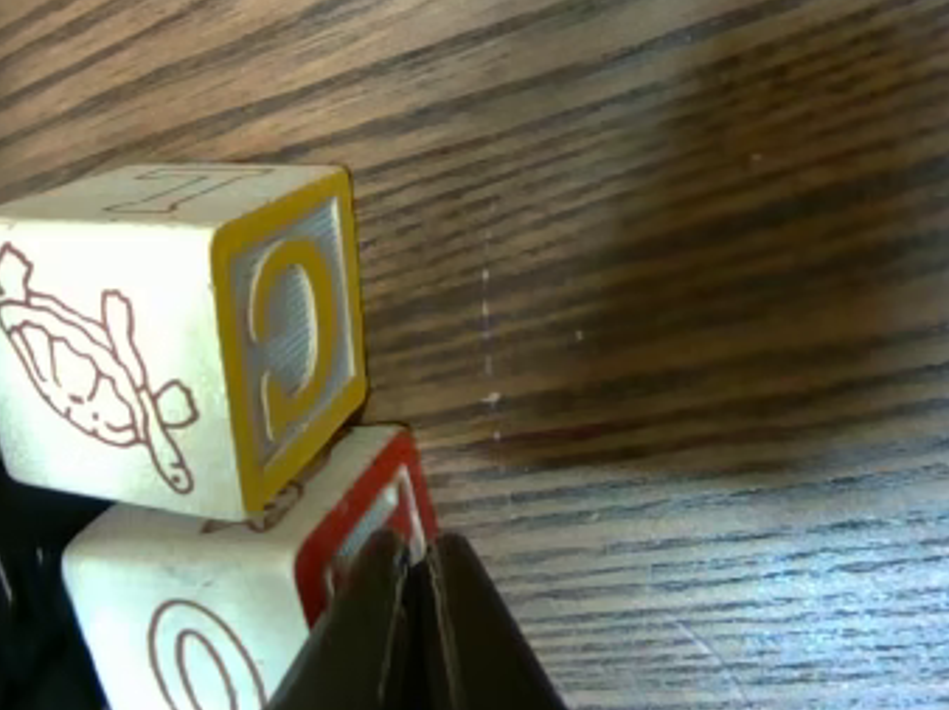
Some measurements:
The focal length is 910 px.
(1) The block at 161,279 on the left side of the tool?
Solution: Yes.
